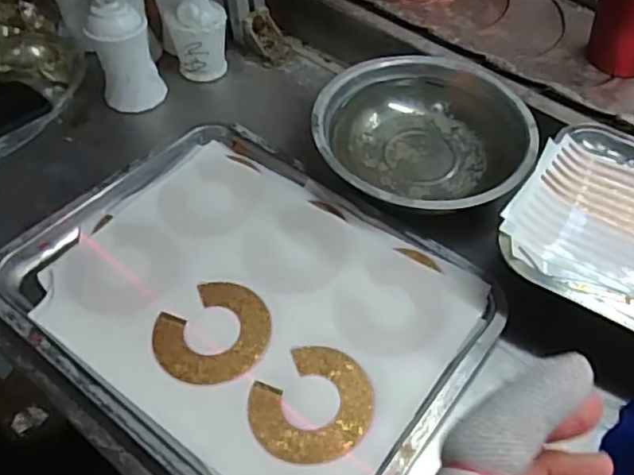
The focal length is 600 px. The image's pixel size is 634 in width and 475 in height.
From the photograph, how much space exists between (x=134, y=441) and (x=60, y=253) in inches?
7.10

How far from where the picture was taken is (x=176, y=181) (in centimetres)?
55.4

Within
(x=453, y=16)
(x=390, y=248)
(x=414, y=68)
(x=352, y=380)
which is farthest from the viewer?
(x=453, y=16)

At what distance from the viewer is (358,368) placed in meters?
0.439

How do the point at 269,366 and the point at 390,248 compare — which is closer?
the point at 269,366

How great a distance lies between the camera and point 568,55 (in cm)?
65.1

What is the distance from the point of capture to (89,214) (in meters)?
0.527

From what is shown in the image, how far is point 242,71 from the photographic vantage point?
26.46 inches

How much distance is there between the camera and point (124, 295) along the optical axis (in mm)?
484

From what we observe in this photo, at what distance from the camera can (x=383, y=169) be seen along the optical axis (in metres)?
0.564

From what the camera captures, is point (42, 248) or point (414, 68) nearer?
point (42, 248)

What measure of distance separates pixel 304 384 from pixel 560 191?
252 millimetres

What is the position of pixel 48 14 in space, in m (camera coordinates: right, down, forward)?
(-0.297, -0.249, 0.692)

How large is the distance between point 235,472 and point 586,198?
0.333 meters

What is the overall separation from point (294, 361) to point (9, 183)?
32.4cm

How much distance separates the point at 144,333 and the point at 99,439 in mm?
79

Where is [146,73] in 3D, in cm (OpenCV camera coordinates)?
(-16.7, -16.4, 60.9)

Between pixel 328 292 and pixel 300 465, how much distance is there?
136 mm

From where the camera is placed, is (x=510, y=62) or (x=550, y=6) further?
(x=550, y=6)

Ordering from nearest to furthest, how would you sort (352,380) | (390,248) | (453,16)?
(352,380), (390,248), (453,16)

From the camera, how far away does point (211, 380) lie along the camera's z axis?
0.437 metres

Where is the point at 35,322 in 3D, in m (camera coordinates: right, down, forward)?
(-0.200, 0.061, 0.455)

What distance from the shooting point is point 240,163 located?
565mm
